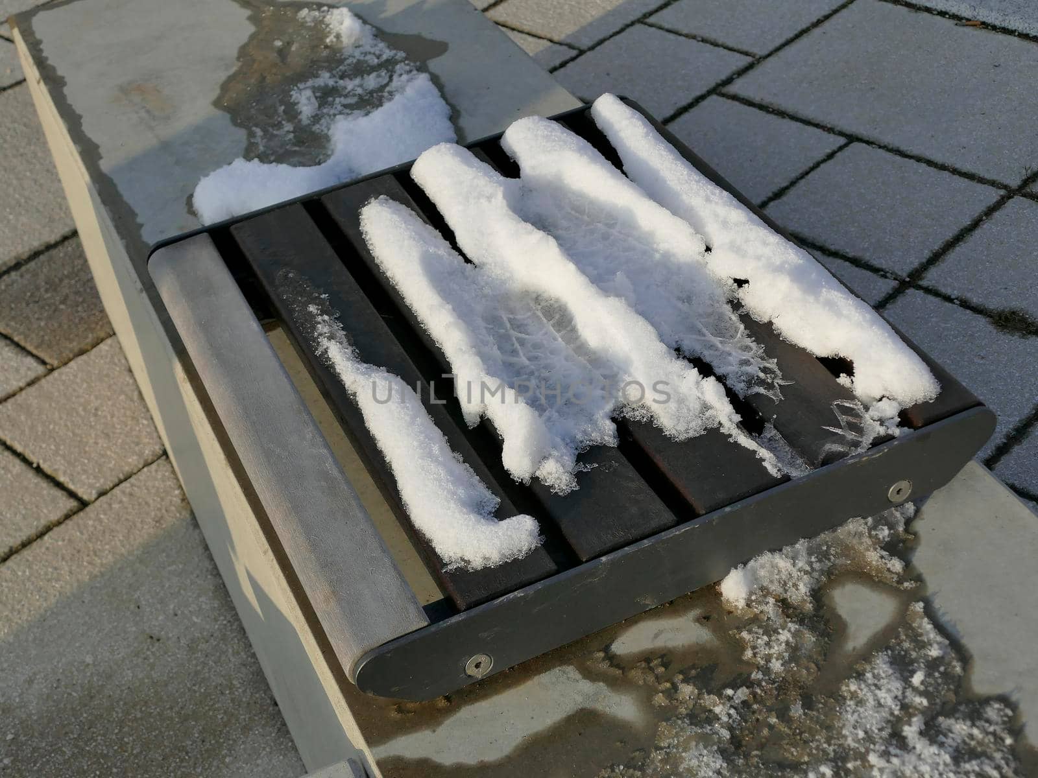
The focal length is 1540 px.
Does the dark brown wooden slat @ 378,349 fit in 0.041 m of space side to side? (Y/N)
N

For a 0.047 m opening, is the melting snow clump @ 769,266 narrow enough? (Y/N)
N

